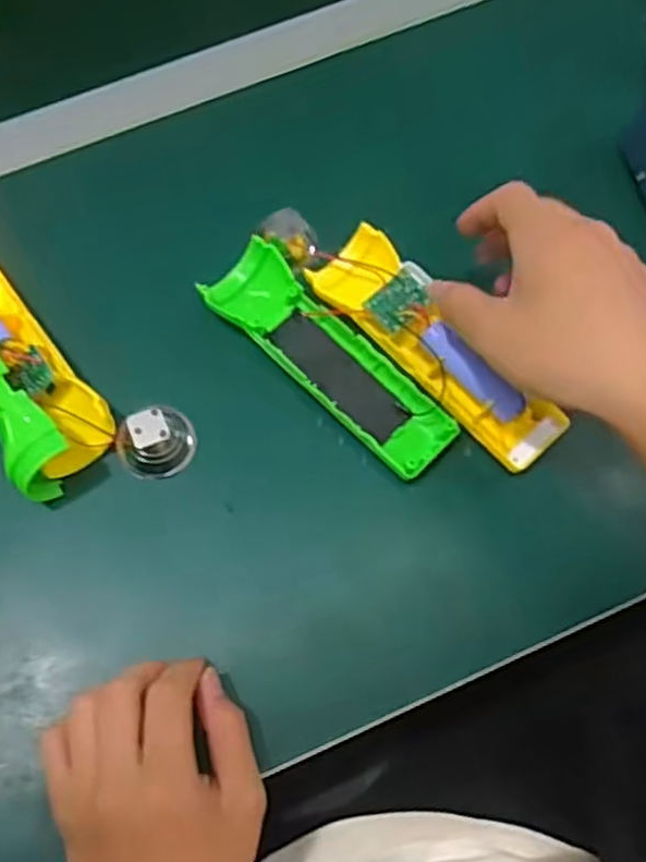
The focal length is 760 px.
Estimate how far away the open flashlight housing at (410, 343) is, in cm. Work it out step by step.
Edge pixels: (257, 232), (527, 470)
Actual span ≈ 20.1 cm
Apparent span = √((527 − 257)² + (470 − 232)²) = 360 px
Distance from the camera = focal length × actual span / apparent span = 760 × 20.1 / 360 = 42.4 cm
